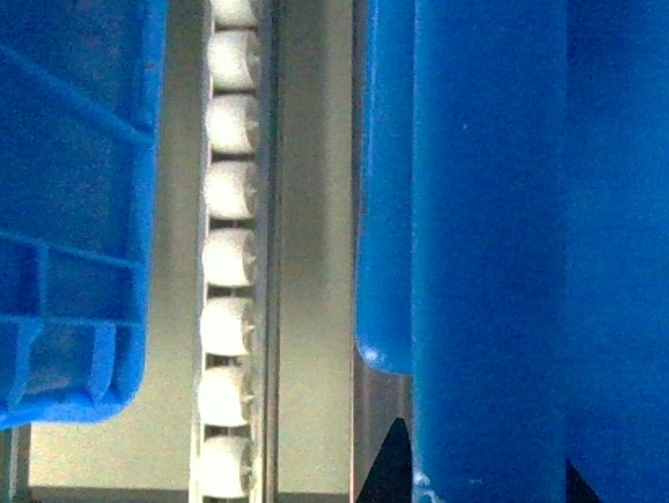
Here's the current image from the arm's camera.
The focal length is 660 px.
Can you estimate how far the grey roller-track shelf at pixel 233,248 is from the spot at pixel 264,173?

0.044m

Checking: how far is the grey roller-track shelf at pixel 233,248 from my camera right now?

0.339m

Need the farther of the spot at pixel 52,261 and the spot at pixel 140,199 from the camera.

The spot at pixel 140,199

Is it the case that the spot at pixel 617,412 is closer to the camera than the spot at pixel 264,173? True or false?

True

